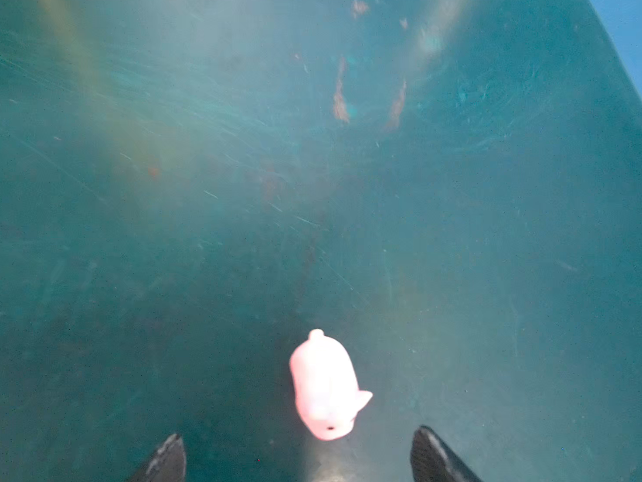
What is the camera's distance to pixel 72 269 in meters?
0.132

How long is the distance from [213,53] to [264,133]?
6.3 cm

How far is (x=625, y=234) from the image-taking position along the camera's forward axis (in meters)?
0.264

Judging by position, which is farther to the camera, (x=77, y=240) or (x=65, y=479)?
(x=77, y=240)

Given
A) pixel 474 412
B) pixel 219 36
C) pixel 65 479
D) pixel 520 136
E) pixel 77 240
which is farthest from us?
pixel 520 136

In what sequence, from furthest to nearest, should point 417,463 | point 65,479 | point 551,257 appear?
point 551,257
point 65,479
point 417,463

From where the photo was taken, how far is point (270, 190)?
0.178 m

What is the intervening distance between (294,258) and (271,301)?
1.06 inches

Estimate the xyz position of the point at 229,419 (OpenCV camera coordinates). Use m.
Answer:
(-0.045, 0.081, 0.132)

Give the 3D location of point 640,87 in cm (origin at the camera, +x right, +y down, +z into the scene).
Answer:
(32.1, -14.3, 34.5)

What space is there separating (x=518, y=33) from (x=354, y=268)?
0.936 ft

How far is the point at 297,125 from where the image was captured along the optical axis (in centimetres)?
20.0

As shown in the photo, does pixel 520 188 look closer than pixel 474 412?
No

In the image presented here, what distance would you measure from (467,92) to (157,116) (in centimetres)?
23.6

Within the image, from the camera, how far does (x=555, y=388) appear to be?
7.65 inches

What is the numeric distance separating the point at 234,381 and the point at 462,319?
14.3 cm

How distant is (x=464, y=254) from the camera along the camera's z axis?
207 millimetres

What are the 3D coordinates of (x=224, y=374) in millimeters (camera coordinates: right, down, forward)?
(-49, 63, 138)

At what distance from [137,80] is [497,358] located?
0.272 metres

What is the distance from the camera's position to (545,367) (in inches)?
7.76

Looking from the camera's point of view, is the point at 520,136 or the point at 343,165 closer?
the point at 343,165

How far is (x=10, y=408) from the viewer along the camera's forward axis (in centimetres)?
10.8

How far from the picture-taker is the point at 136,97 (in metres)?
0.172
